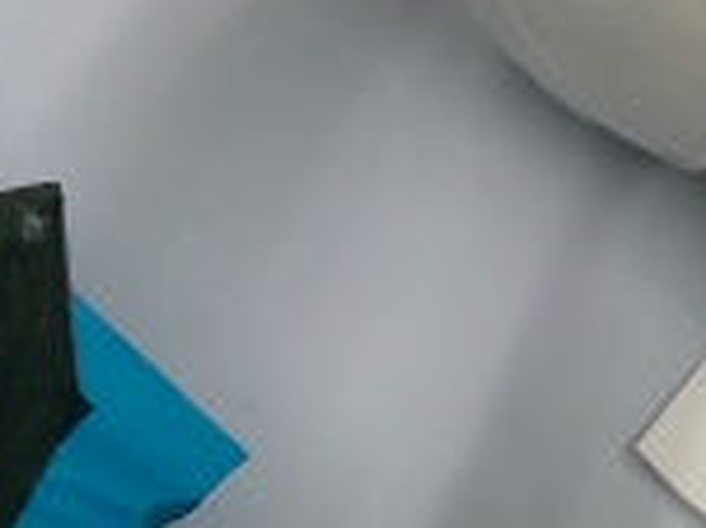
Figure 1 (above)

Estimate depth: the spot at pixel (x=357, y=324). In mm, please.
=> I'd say 190 millimeters.
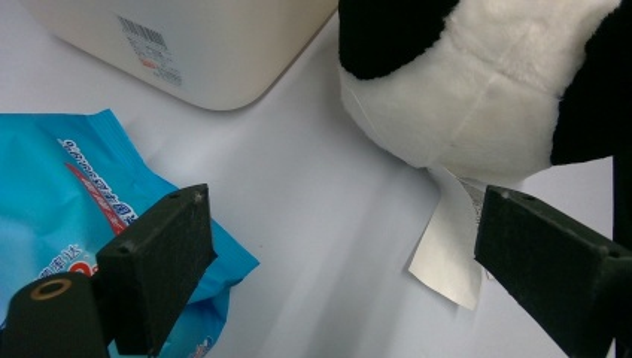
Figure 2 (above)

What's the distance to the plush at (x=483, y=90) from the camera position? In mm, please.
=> 124 millimeters from the camera.
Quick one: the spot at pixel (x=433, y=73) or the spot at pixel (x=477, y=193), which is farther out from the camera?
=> The spot at pixel (x=477, y=193), I'd say.
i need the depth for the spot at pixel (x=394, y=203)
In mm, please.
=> Roughly 182 millimeters from the viewpoint.
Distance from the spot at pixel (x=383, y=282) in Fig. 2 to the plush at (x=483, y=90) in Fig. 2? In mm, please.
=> Somewhere around 99 millimeters.
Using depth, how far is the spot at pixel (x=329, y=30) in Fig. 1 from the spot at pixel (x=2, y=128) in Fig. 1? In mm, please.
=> Around 70 millimeters, point to point.
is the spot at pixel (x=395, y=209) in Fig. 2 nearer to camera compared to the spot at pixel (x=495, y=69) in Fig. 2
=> no
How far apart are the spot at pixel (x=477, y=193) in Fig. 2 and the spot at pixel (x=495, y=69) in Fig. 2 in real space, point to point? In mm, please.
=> Best guess: 79 millimeters.
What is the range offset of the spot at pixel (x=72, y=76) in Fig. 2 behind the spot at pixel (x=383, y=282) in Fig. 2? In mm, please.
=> Around 42 millimeters deeper.
